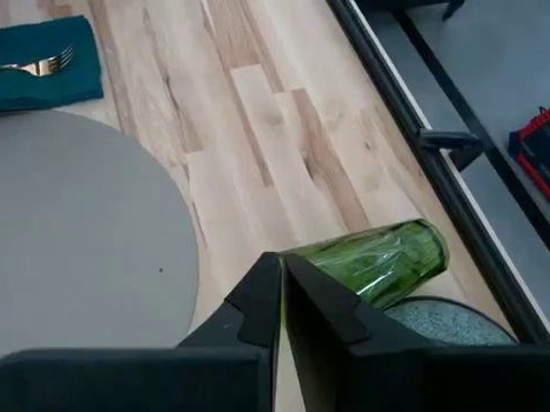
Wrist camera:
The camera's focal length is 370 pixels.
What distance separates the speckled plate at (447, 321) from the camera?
14.9 inches

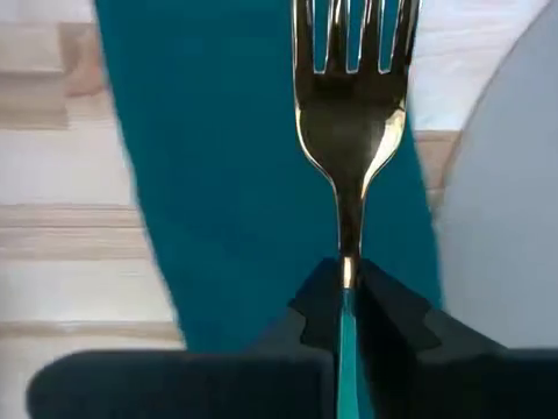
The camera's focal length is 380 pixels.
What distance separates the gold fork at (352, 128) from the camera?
3.7 inches

